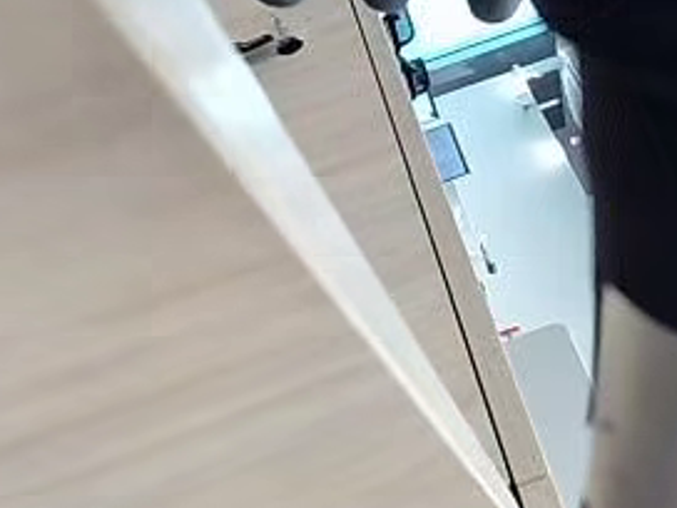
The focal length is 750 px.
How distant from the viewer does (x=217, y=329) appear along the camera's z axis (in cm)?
18.3

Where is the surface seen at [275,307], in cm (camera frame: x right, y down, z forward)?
(-1.4, 1.1, 18.0)

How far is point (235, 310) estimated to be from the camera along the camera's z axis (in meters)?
0.179

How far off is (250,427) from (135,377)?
0.034 m

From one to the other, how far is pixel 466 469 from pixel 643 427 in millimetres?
192

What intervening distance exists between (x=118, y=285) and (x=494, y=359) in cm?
26.6

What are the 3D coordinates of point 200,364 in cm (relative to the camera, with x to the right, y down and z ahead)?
(-3.1, 2.5, 19.1)

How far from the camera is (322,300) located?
180 millimetres

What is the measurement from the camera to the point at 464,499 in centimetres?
26.3

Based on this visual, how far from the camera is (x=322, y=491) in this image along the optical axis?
23.9 cm

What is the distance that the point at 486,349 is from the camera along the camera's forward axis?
40.3 cm

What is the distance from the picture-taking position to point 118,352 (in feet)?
0.607

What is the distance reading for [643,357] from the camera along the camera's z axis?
62 millimetres

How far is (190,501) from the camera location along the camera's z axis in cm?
23.2

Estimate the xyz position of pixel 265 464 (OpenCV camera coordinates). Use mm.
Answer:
(-19, 57, 224)
